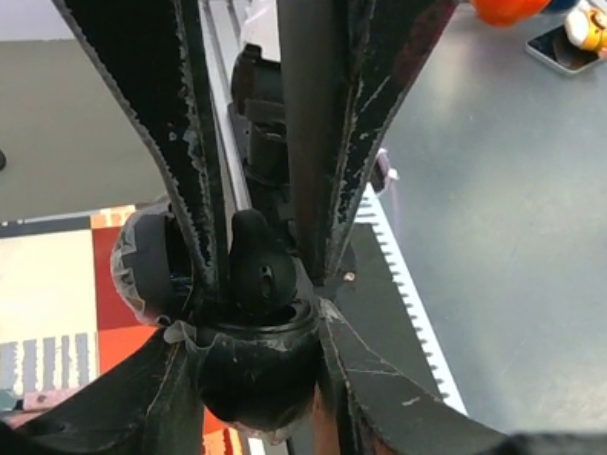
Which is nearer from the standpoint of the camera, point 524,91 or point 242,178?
point 242,178

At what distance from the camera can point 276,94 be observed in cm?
44.0

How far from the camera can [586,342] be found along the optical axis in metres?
0.48

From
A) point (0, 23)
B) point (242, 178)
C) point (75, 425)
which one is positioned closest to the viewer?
point (75, 425)

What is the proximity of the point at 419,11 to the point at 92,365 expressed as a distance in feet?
1.28

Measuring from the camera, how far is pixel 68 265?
1.500 ft

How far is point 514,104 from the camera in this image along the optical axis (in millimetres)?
688

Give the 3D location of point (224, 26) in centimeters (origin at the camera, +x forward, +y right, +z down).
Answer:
(71.5, -9.5, -24.0)

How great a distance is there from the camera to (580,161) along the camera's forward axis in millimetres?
635

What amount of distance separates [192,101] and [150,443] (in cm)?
4.4

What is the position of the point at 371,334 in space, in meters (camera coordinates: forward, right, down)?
(0.458, 0.051, 0.081)

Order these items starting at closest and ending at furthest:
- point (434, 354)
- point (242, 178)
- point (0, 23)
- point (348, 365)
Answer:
point (348, 365), point (434, 354), point (242, 178), point (0, 23)

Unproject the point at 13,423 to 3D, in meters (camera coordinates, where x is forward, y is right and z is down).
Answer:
(0.359, -0.183, 0.124)

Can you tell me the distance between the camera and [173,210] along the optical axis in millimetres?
98

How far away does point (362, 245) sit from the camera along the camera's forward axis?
0.52 m

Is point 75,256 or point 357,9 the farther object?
point 75,256

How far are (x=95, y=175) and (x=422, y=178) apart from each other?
30.7cm

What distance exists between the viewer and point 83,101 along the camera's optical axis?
1.957 ft

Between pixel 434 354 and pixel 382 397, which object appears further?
pixel 434 354

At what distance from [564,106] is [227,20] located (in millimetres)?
403

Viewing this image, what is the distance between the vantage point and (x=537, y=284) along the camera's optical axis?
1.695ft

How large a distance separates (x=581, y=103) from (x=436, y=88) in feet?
0.55

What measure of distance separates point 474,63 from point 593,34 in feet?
0.49
